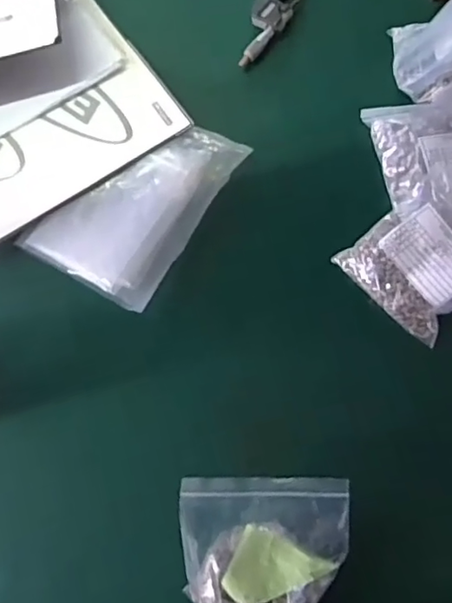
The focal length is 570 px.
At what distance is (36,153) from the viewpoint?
72.9 cm

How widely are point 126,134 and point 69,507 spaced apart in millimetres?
476

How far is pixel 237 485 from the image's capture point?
0.543 m

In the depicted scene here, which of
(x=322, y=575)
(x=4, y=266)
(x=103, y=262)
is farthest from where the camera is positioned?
(x=4, y=266)

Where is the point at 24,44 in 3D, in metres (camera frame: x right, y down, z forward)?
(-0.258, -0.329, 0.705)

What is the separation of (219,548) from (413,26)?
2.196 feet

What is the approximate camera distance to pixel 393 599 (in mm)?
744

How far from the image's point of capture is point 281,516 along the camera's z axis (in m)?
0.540

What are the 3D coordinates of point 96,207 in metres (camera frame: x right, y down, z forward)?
(-0.157, -0.116, 0.695)

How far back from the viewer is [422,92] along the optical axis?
0.693m

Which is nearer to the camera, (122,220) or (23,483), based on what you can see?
(122,220)

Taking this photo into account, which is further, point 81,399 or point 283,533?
point 81,399

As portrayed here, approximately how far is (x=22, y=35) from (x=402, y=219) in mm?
531

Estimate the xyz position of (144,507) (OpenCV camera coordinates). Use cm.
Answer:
(-10.6, 26.6, 80.8)

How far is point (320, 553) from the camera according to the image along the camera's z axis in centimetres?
53.4

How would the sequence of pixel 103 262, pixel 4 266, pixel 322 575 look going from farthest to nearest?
pixel 4 266
pixel 103 262
pixel 322 575

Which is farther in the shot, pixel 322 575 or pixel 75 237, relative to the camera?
pixel 75 237

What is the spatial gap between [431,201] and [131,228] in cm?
34.4

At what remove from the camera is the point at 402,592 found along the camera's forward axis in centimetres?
74.4

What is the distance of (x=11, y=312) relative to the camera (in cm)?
75.5

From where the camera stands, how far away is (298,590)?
0.545m

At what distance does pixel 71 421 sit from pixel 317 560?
1.285 feet

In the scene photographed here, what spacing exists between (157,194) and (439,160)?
33.3 centimetres
